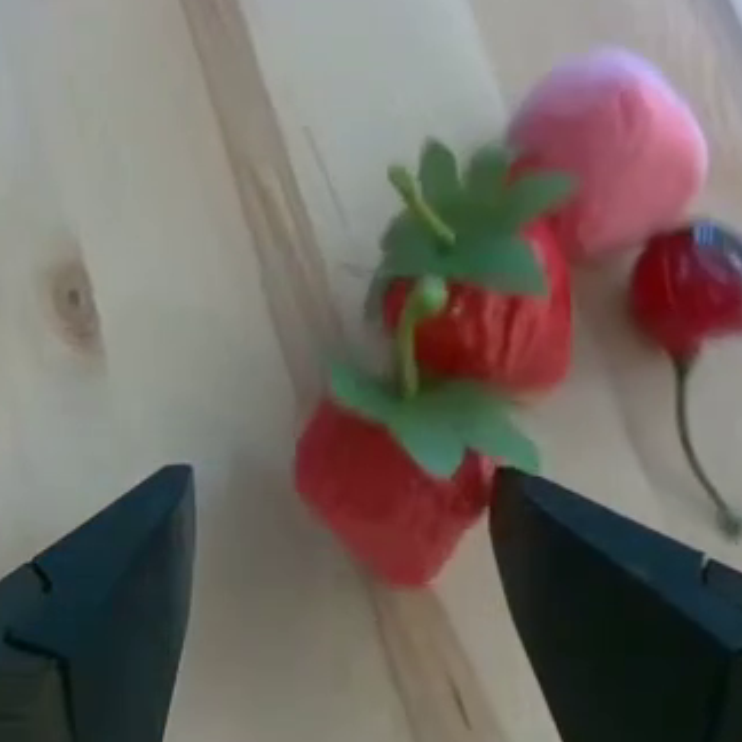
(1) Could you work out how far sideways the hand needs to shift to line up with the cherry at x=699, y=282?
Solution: 54 millimeters right
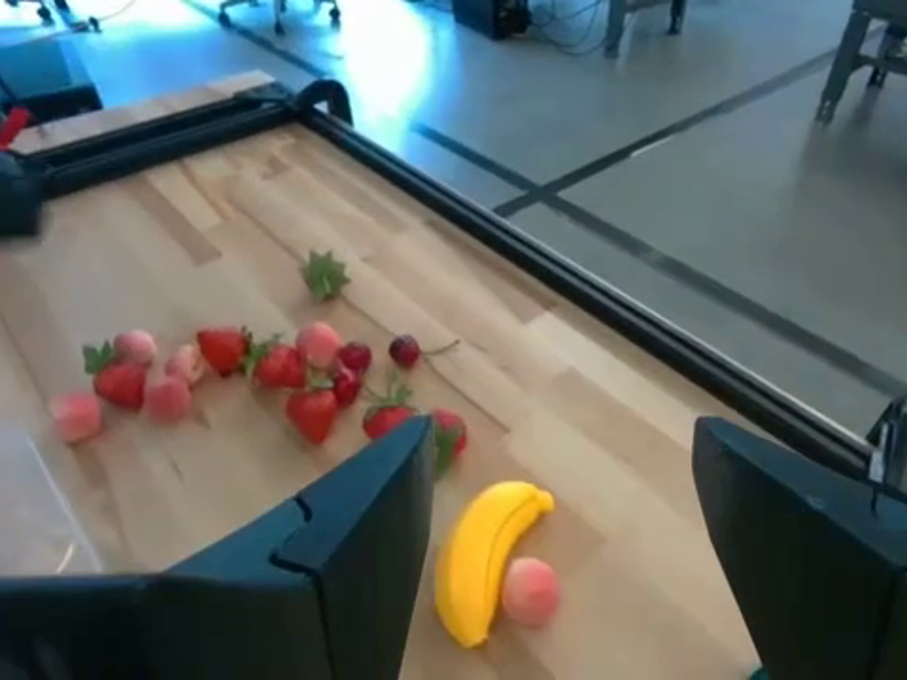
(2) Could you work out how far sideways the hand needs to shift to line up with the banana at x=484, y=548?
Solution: 31 millimeters left
